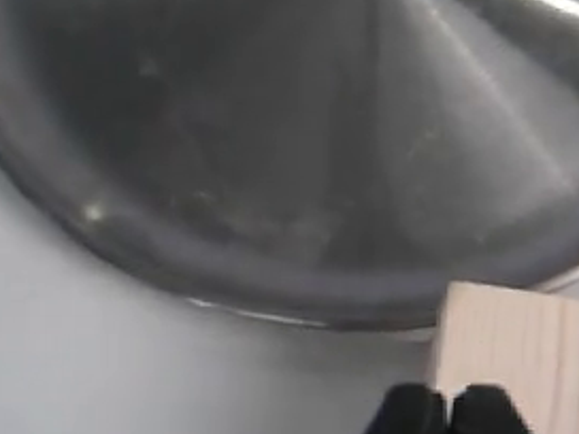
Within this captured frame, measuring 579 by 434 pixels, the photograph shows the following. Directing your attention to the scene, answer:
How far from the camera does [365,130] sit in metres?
0.318

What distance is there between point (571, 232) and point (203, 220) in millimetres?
108

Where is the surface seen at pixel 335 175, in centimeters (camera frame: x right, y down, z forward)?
(1.4, -1.2, 31.4)

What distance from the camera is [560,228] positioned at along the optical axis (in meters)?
0.304

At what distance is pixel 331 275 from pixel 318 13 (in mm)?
84

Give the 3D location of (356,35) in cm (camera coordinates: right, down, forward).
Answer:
(2.1, -5.7, 32.7)

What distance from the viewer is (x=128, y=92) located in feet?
1.064

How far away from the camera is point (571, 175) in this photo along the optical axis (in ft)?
1.015

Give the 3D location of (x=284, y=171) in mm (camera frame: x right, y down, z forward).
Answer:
(-1, -14, 316)

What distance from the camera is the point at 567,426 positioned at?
8.39 inches

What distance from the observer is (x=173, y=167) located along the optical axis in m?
0.317

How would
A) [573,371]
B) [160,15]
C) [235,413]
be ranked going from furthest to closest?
[160,15] → [235,413] → [573,371]

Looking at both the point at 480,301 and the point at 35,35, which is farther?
the point at 35,35

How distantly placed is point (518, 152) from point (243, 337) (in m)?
0.099

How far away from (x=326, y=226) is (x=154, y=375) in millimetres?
64

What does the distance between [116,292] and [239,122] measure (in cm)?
6.2

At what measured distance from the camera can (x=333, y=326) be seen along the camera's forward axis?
30.0 centimetres

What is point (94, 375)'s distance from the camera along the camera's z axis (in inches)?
11.97

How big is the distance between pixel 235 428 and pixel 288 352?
2.6cm

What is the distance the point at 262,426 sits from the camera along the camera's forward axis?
297mm

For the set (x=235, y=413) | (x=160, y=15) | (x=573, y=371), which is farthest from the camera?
(x=160, y=15)

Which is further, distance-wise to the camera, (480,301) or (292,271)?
(292,271)

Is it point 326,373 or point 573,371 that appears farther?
point 326,373
